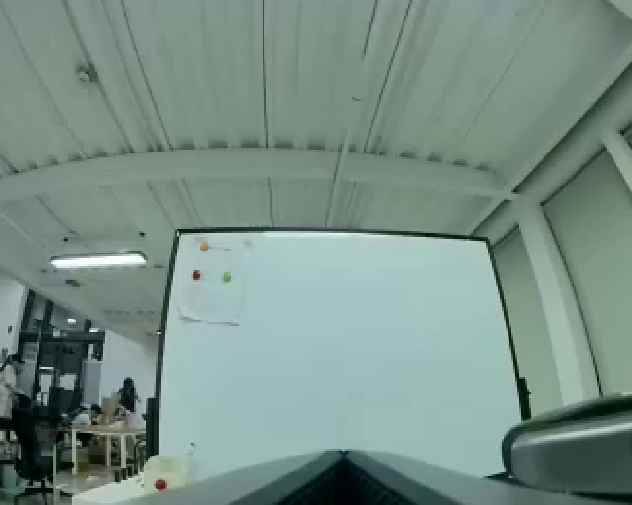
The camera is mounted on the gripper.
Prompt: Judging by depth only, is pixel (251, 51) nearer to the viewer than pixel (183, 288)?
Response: No.

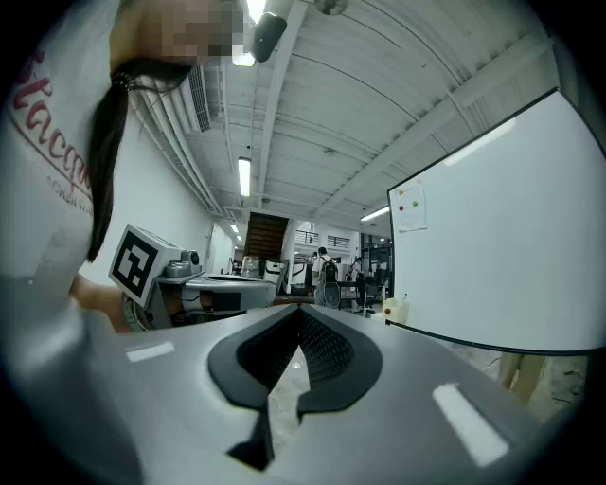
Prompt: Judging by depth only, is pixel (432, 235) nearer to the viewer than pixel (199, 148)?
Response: Yes.

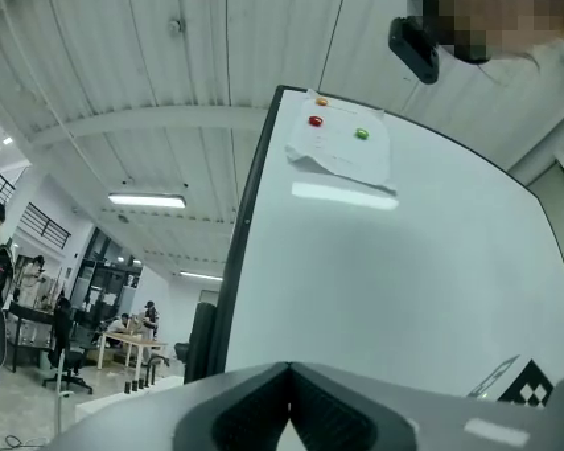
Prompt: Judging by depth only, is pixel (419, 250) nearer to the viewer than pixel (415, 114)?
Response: Yes.

